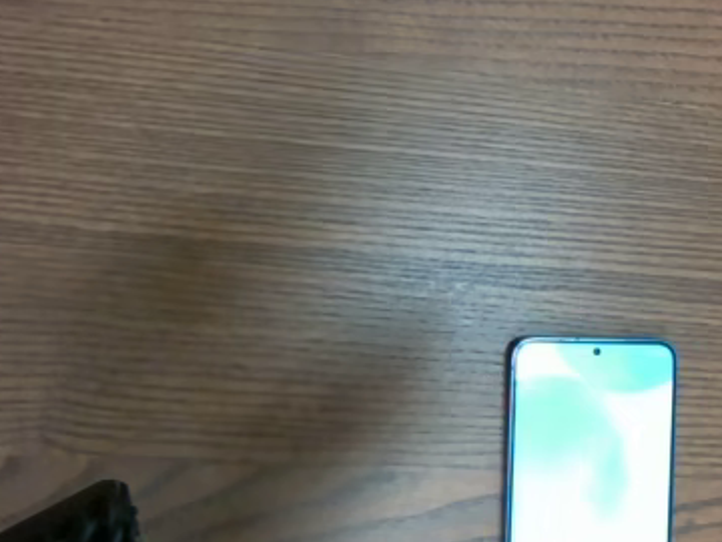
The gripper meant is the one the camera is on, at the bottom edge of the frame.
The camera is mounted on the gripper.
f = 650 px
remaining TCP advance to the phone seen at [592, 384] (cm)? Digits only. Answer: 16
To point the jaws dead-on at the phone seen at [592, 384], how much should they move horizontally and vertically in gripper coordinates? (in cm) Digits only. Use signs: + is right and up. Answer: (+6, -9)
